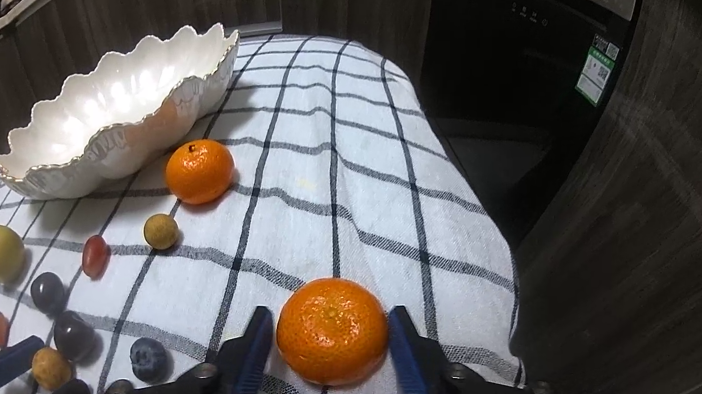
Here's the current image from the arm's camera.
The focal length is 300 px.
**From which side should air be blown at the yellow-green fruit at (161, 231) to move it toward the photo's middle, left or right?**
left

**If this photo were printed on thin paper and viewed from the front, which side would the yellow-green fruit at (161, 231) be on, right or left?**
left

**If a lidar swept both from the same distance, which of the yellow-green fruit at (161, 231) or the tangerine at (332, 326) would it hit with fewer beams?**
the yellow-green fruit

